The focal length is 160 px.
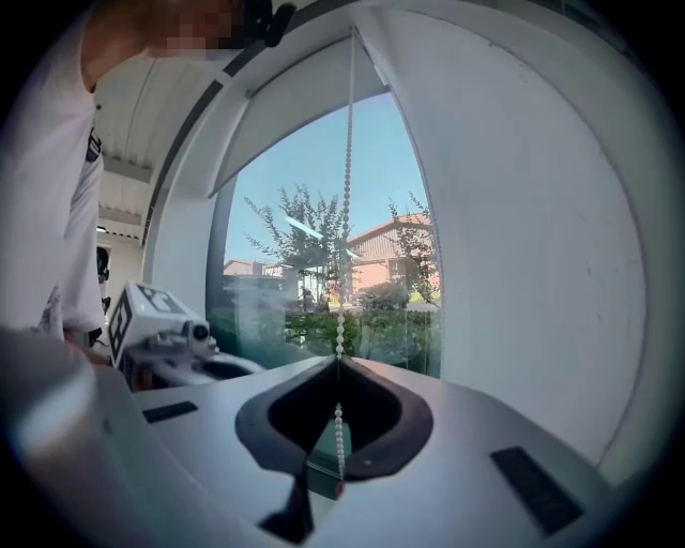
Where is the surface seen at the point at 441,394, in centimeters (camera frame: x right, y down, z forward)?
(4.2, 5.1, 5.4)

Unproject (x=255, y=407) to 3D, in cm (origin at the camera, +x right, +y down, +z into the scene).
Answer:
(-3.4, 5.1, 4.8)

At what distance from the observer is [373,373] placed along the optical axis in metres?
0.08

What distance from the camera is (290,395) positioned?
0.198 feet

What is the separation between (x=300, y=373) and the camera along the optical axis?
7.7 cm

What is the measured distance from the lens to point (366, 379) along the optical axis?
7.5 cm

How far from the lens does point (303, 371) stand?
3.08 inches

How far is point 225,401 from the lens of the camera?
0.05 metres

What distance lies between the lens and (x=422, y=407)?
0.05m

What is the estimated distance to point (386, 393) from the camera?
0.206ft

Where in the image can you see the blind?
[295, 112]
